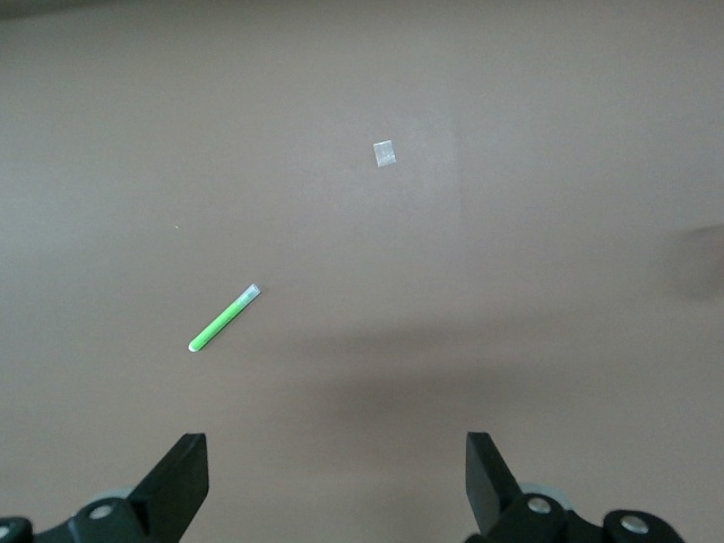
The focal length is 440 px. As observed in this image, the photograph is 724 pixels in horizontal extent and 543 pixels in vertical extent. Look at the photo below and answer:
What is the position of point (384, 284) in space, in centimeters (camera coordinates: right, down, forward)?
(2.5, 1.1, 59.0)

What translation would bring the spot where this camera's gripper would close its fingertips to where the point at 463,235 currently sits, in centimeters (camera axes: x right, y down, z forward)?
(13.8, -11.5, 40.9)

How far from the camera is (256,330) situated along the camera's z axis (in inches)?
24.19

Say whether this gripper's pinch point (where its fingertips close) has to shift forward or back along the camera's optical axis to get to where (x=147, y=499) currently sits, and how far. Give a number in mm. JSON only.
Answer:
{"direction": "back", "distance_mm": 51}

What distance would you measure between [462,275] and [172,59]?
485mm

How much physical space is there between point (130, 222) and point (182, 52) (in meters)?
0.242

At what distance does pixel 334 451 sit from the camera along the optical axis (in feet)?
2.038

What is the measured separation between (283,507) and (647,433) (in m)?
0.514

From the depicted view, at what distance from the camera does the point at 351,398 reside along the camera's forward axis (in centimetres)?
61.1

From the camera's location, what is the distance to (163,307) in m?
0.624

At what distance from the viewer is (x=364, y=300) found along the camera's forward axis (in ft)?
1.951

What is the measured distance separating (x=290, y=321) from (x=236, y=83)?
0.329 metres

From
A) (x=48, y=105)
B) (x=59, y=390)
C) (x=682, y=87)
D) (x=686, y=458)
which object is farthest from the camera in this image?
(x=59, y=390)

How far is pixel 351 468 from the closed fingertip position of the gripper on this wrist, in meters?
0.504

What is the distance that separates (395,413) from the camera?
60.7 cm

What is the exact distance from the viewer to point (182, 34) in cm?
58.2

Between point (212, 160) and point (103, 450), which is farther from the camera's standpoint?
point (103, 450)

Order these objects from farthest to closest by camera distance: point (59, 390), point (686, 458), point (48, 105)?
point (59, 390)
point (48, 105)
point (686, 458)

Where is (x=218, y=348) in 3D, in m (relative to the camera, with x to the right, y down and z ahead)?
(-0.209, 0.103, 0.623)

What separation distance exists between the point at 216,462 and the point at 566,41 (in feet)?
2.425

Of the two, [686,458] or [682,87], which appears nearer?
[682,87]

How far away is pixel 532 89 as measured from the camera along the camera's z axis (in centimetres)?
54.6

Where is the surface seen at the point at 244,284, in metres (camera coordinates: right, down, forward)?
(-0.167, 0.011, 0.609)

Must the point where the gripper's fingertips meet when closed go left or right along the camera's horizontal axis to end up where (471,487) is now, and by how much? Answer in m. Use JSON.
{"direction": "right", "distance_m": 0.046}

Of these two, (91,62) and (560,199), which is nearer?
(560,199)

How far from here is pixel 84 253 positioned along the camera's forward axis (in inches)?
24.73

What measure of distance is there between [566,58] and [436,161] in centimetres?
20.1
